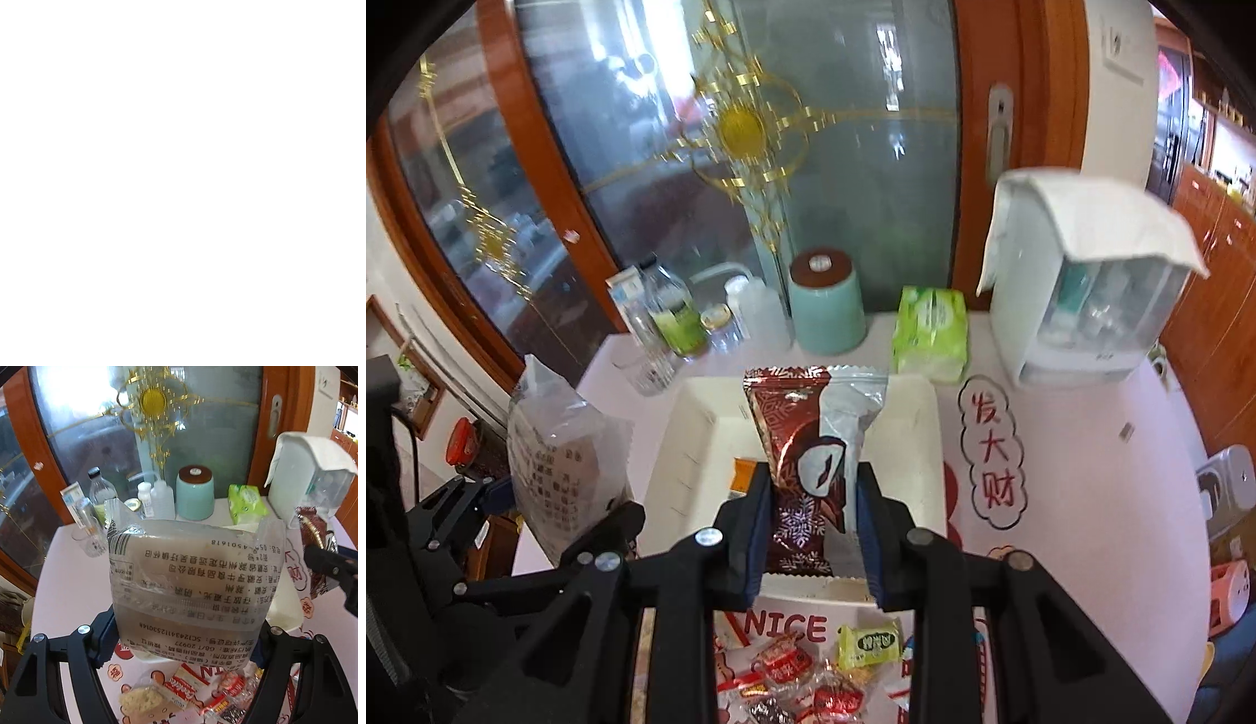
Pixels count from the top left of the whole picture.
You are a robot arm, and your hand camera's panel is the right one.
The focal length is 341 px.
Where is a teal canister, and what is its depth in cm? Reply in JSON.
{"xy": [826, 307], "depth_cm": 44.7}
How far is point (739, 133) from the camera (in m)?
0.357
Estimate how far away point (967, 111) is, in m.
0.296
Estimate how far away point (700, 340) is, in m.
0.549
